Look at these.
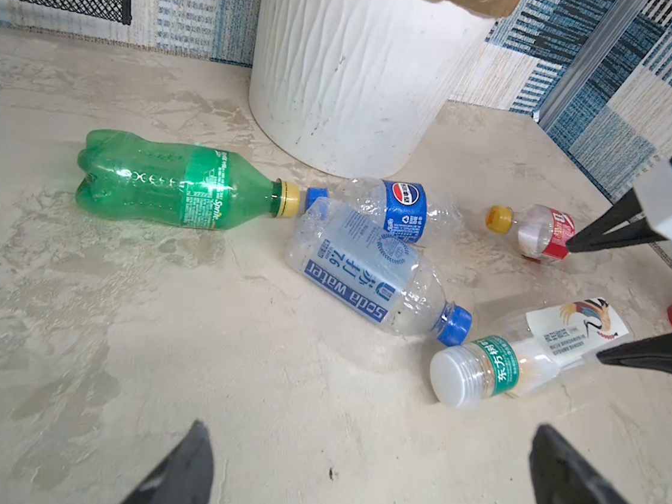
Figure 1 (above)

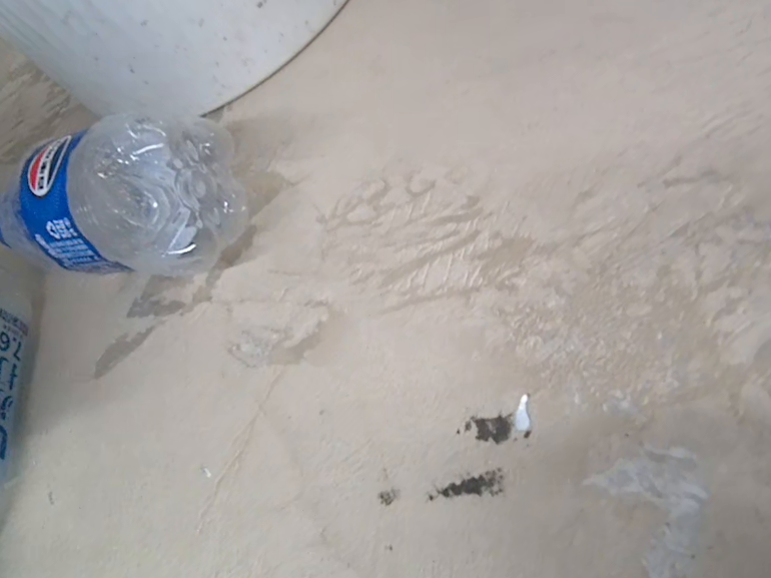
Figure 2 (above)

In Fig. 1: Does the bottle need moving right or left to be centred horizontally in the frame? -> right
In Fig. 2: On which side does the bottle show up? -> left
